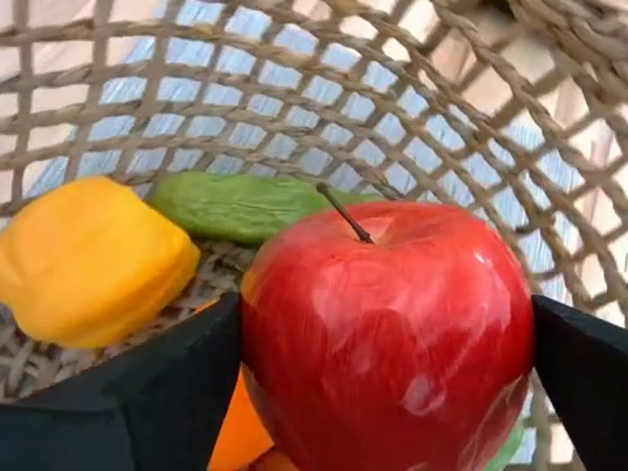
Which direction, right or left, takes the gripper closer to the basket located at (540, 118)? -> Right.
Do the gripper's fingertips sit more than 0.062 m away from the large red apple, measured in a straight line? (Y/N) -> N.
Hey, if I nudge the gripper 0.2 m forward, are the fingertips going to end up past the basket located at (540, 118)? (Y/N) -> Y.
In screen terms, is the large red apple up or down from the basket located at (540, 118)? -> Down.
